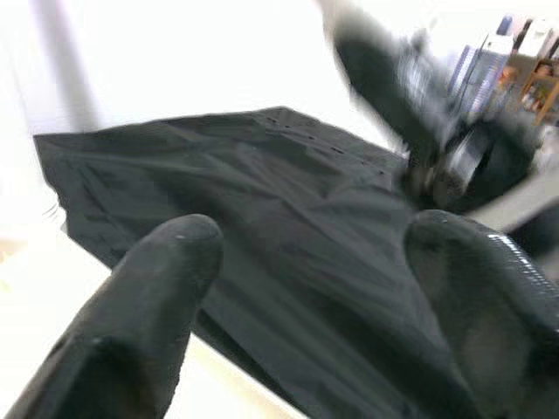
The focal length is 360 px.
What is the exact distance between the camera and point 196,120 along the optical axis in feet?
2.104

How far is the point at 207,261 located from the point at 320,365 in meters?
0.230

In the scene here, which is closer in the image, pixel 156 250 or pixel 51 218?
pixel 156 250

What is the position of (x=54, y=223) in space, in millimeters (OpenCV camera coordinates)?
(-181, 12, 282)

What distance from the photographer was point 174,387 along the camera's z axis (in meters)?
0.067

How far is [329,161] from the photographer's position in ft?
1.989

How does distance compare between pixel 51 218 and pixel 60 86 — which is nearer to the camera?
pixel 51 218

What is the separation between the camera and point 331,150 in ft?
2.116

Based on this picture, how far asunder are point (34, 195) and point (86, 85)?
10.20 inches

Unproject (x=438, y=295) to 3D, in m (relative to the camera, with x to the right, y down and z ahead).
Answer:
(0.037, 0.021, 0.085)

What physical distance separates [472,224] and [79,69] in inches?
20.03

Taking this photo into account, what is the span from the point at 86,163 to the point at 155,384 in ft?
1.486

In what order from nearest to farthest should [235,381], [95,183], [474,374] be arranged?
[474,374] < [235,381] < [95,183]

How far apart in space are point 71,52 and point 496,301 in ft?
1.703

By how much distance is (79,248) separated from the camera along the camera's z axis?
0.311 meters

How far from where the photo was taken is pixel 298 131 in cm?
70.0

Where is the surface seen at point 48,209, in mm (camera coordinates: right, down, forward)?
(-179, 1, 271)

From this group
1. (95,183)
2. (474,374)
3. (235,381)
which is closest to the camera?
(474,374)

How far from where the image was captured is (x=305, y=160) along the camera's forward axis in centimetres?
59.5

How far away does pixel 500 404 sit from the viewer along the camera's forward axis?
0.063 m

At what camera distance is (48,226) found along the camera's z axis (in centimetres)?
27.8

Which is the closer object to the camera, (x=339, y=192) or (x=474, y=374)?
(x=474, y=374)

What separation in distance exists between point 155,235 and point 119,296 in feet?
0.068
